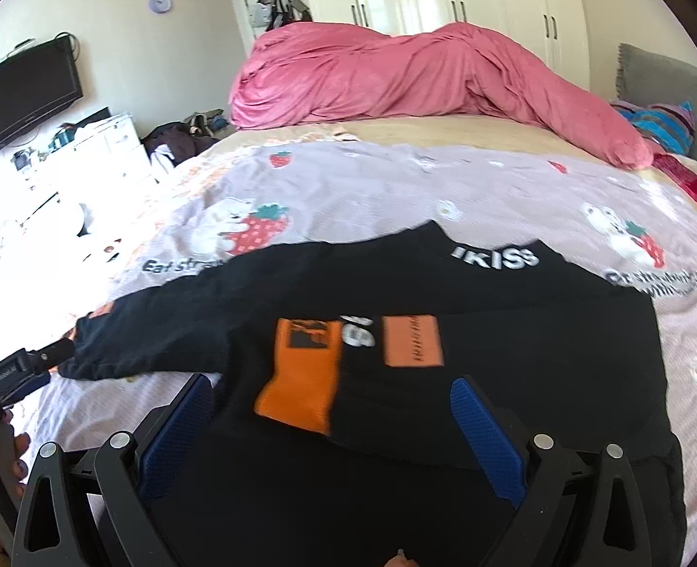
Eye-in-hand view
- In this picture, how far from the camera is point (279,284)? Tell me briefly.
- Roughly 28.0cm from the viewpoint.
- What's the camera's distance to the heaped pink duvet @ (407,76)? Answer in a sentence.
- Its depth is about 83.4cm.
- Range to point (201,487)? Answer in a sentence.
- It's roughly 13.5cm from the lens.
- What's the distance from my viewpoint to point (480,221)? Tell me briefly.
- About 33.5cm from the camera.
